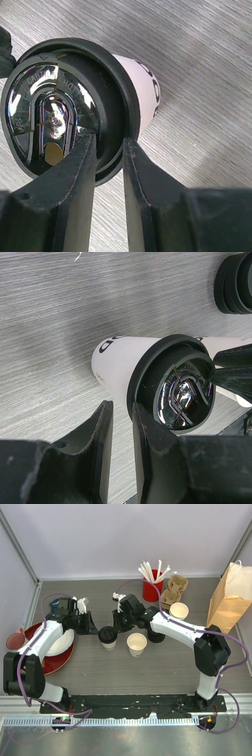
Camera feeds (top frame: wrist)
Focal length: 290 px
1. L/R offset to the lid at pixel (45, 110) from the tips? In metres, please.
0.035m to the left
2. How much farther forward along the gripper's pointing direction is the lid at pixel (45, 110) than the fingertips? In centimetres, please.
2.1cm
